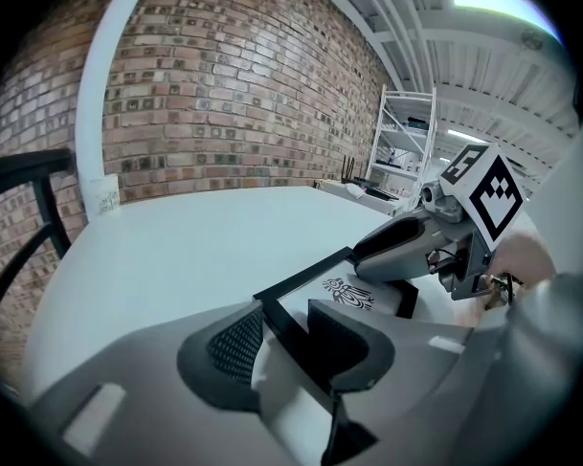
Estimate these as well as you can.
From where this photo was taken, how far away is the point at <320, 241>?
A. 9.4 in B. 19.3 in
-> A
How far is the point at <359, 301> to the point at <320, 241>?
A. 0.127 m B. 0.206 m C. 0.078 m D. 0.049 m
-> A
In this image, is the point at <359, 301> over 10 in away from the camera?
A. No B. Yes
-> A
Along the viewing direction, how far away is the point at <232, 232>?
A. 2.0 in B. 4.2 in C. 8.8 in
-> C
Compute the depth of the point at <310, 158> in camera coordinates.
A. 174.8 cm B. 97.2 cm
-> B
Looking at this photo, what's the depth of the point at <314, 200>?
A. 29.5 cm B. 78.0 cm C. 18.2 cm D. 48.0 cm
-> D
